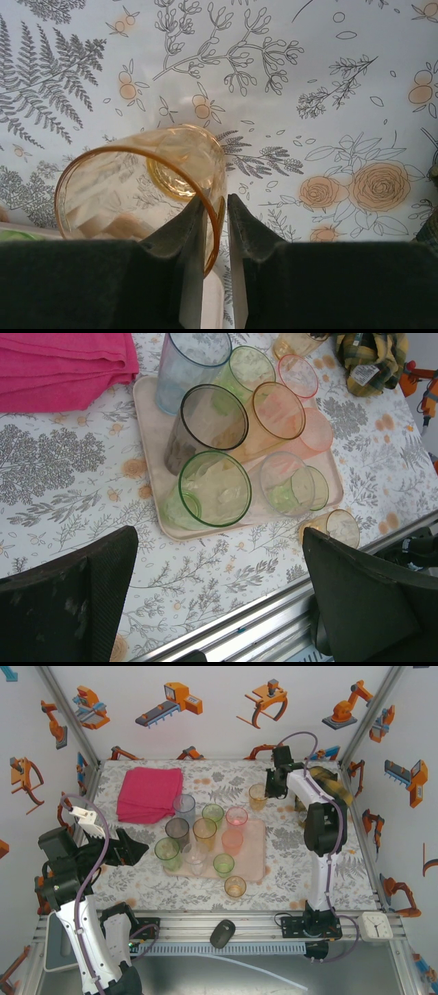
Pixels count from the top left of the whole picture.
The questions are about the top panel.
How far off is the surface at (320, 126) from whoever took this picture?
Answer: 182 millimetres
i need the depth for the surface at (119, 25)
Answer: 183 millimetres
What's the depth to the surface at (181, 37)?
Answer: 178 millimetres
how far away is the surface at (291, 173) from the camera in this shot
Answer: 198 millimetres
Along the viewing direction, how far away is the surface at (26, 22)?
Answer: 194 millimetres
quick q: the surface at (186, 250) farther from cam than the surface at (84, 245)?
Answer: yes
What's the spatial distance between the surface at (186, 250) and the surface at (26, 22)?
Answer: 220 millimetres
